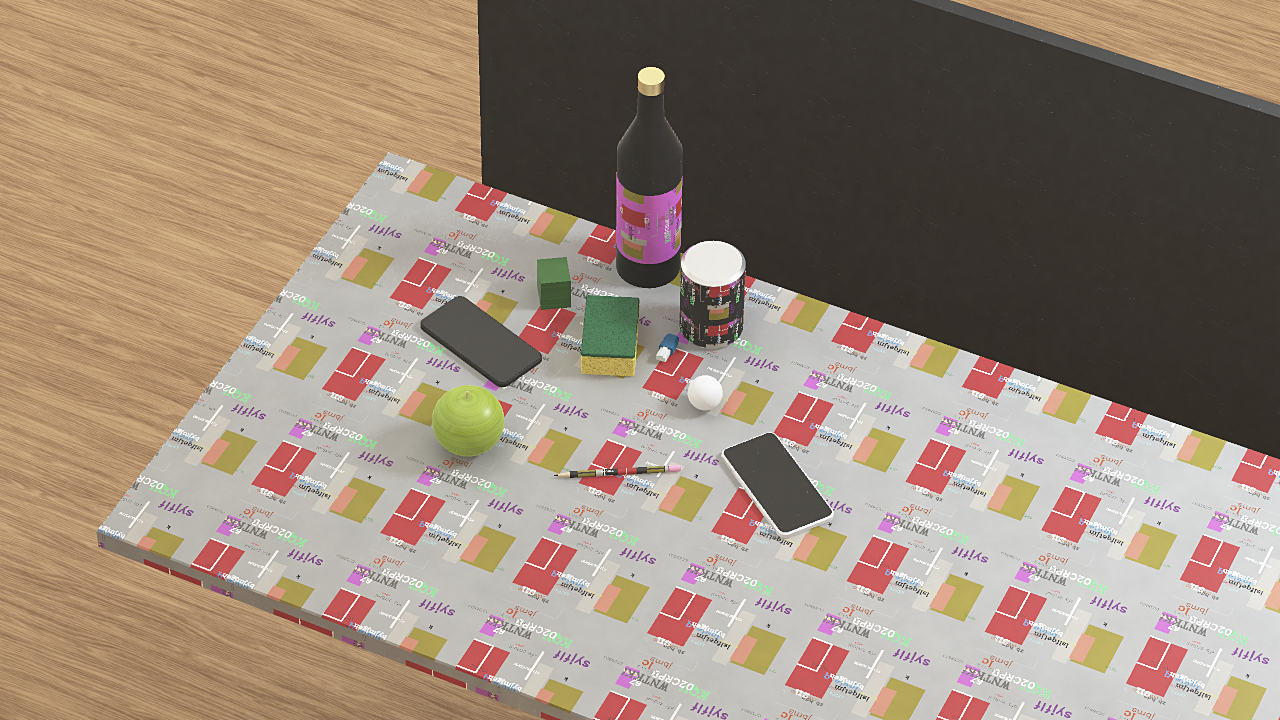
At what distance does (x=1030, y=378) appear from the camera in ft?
15.595

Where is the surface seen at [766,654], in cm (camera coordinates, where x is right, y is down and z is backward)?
(13.7, 31.8, -446.4)

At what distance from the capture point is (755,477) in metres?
4.631

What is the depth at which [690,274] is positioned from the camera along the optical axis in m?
4.711

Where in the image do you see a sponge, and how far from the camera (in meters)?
(610, 335), 4.744 meters

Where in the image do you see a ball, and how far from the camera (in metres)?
(705,392), 4.685 metres

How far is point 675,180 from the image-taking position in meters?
4.743

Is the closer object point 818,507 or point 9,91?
point 818,507

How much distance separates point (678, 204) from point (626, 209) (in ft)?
0.200

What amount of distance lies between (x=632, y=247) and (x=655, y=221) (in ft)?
0.176

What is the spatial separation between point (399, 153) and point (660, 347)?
143.8 cm

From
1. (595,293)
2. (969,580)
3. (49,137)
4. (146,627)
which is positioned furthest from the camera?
(49,137)

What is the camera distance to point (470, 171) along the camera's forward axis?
610.0cm

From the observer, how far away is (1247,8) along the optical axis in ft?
20.900

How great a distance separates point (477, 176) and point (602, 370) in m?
1.394

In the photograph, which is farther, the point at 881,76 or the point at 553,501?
the point at 881,76

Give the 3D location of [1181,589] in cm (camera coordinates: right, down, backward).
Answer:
(59.4, 25.2, -453.4)

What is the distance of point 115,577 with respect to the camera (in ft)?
18.195

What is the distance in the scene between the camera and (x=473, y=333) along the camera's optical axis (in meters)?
4.783
